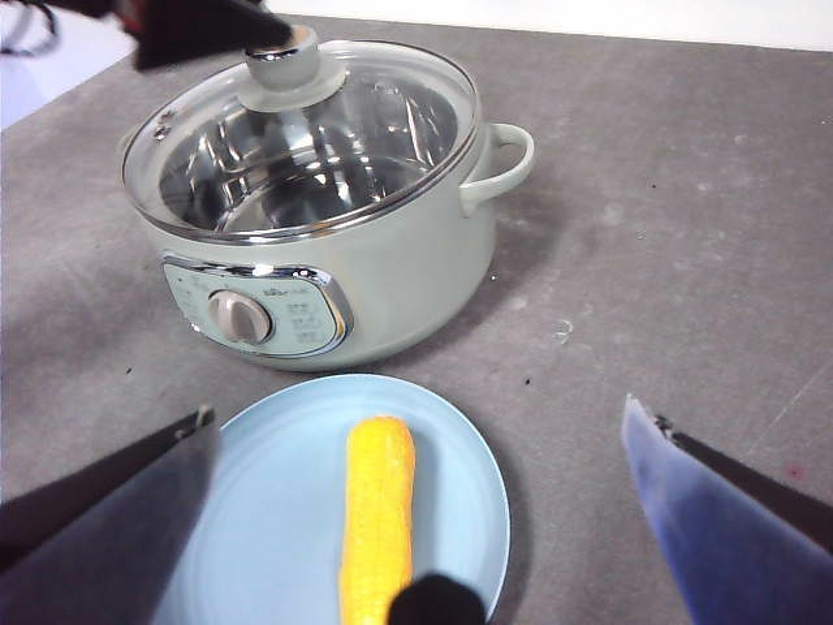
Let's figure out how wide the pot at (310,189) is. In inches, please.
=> Close to 9.2 inches.
